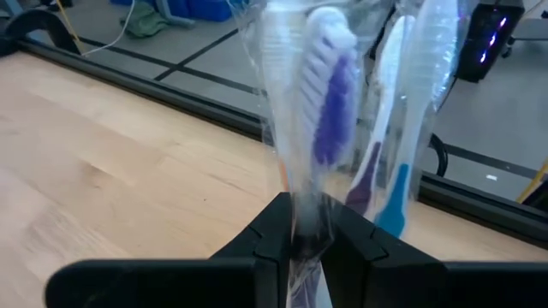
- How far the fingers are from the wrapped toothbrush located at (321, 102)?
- Around 1.8 in, I'd say.
